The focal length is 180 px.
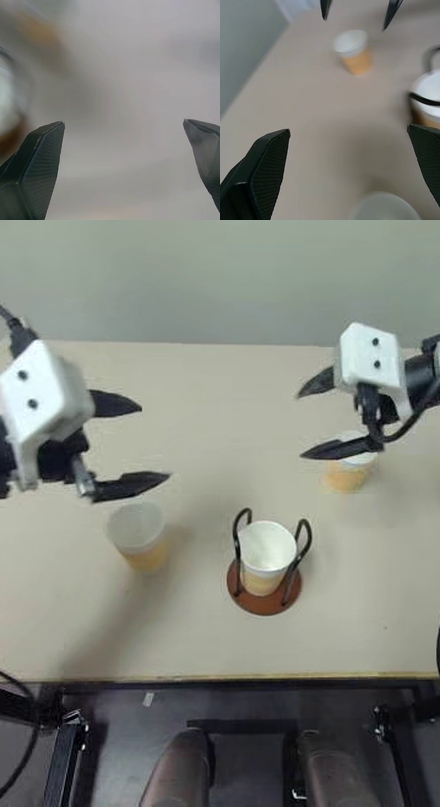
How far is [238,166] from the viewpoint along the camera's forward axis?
66mm

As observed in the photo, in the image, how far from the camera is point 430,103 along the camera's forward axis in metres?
0.20

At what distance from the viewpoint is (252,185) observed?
59mm

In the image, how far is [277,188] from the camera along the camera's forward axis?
3.19 inches

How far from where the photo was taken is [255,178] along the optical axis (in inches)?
2.40

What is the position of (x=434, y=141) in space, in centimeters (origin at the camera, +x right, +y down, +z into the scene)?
(4.5, 1.4, 7.9)

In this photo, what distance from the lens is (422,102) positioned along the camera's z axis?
0.694 feet

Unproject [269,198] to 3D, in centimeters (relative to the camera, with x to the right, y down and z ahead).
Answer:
(-2.4, 3.5, 7.0)

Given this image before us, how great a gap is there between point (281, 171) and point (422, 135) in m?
0.07

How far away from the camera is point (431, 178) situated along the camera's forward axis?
82 millimetres

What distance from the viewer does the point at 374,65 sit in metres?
0.42

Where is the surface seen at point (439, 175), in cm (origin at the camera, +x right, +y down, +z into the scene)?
(4.6, 2.7, 7.5)

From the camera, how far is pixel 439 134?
7.9 cm
